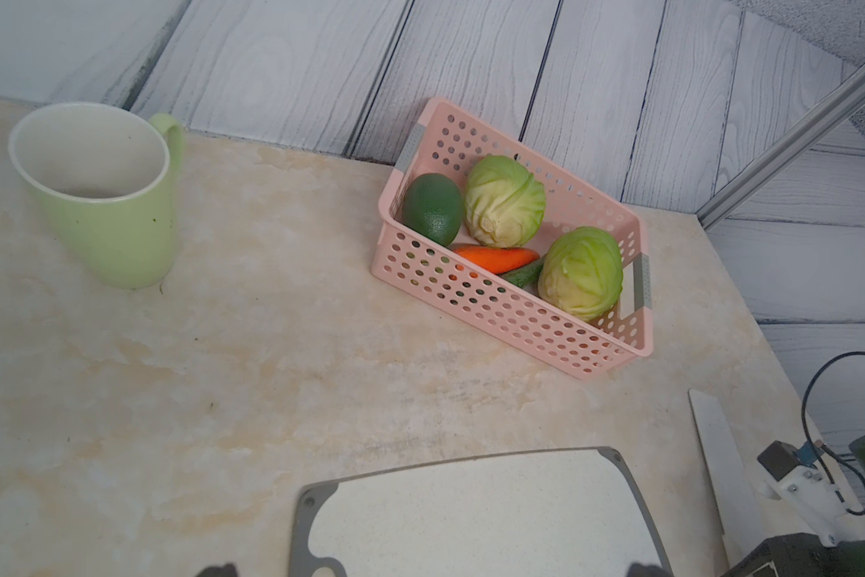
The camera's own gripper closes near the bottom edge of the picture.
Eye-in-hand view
Query: Which way must you shift to be aligned with the green mug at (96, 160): left or right?
A: right
B: left
Result: B
Query: How far ahead of the fingertips is the green mug, measured along the gripper's pointing direction?
A: 1.014 metres
B: 0.242 metres
C: 0.495 metres
D: 0.118 metres
Result: B
